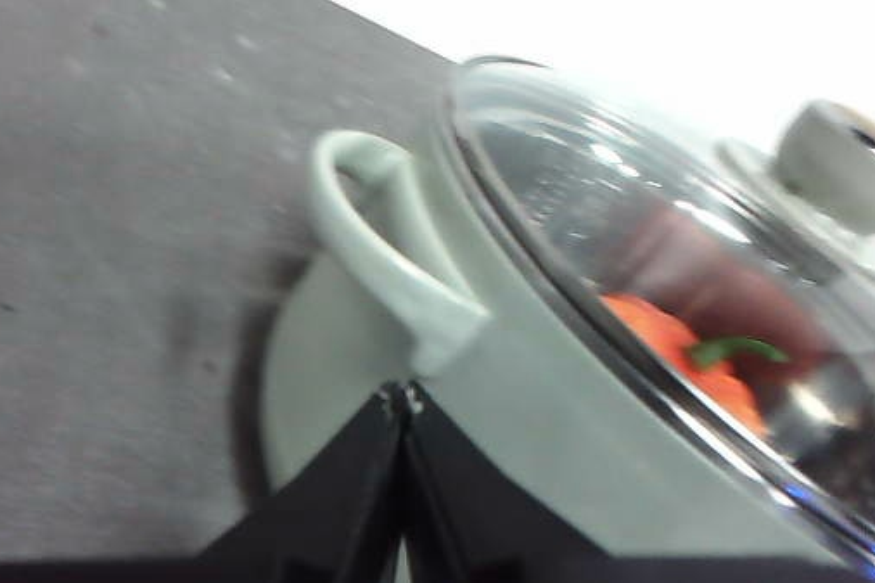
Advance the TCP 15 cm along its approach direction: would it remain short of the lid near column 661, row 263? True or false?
true
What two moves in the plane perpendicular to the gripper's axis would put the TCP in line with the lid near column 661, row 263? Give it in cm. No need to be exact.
right: 12 cm, down: 6 cm
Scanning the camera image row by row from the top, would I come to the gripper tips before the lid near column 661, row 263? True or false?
false
